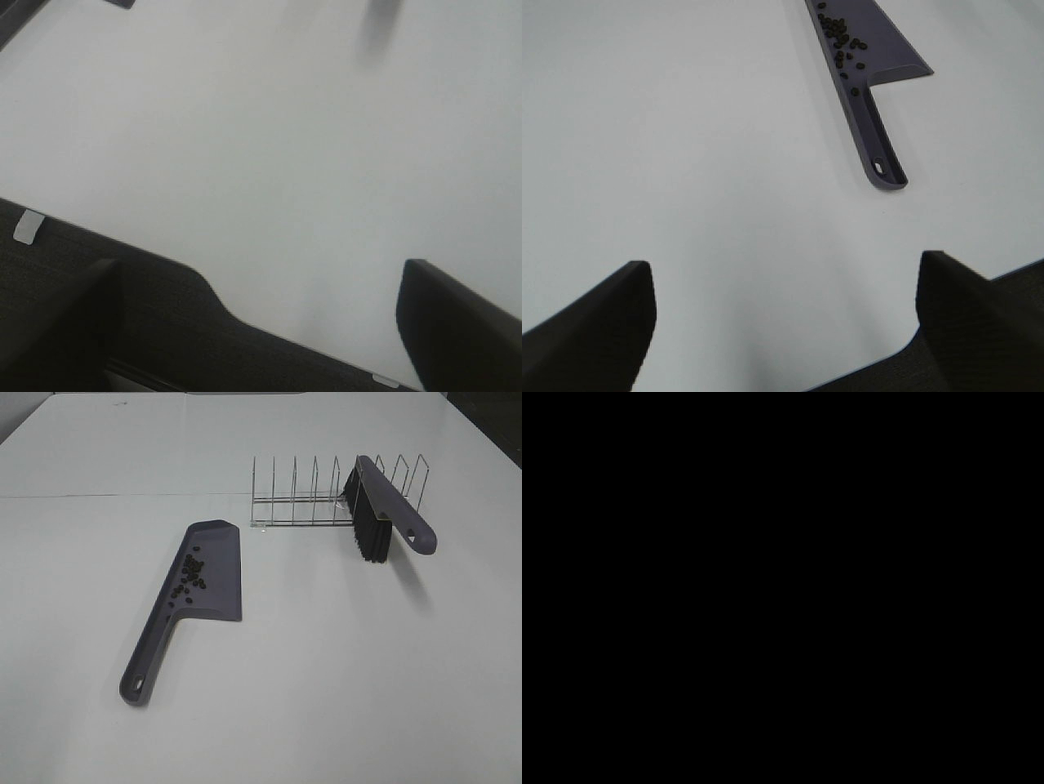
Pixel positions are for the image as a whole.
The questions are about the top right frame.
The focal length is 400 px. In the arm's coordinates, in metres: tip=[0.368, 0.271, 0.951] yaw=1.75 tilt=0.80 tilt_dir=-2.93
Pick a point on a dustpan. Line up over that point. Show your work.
Dustpan: at (885, 57)
Going straight down, the gripper lands at: (783, 338)
Gap right in the image ≈ 0.114 m
Gap up in the image ≈ 0.298 m
Image right, in the arm's axes = (cos(yaw), sin(yaw)) = (cos(1.75), sin(1.75)) = (-0.178, 0.984)
Image up, in the arm's axes = (-sin(yaw), cos(yaw)) = (-0.984, -0.178)
Move = gap right · image right + gap up · image up = 0.114 · (-0.178, 0.984) + 0.298 · (-0.984, -0.178) = (-0.314, 0.059) m
New position = tip + move = (0.368, 0.271) + (-0.314, 0.059) = (0.054, 0.330) m
Length of the move = √((-0.314)² + 0.059²) = 0.319 m
Already lined up (within 0.02 m)? 0.319 ≥ 0.02, so no
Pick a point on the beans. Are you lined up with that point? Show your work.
Beans: at (843, 37)
Going straight down, the gripper lands at: (783, 338)
Gap right in the image ≈ 0.068 m
Gap up in the image ≈ 0.327 m
Image right, in the arm's axes = (cos(yaw), sin(yaw)) = (cos(1.75), sin(1.75)) = (-0.178, 0.984)
Image up, in the arm's axes = (-sin(yaw), cos(yaw)) = (-0.984, -0.178)
Move = gap right · image right + gap up · image up = 0.068 · (-0.178, 0.984) + 0.327 · (-0.984, -0.178) = (-0.334, 0.009) m
New position = tip + move = (0.368, 0.271) + (-0.334, 0.009) = (0.034, 0.280) m
Length of the move = √((-0.334)² + 0.009²) = 0.334 m
Lined up (within 0.02 m)? 0.334 ≥ 0.02, so no
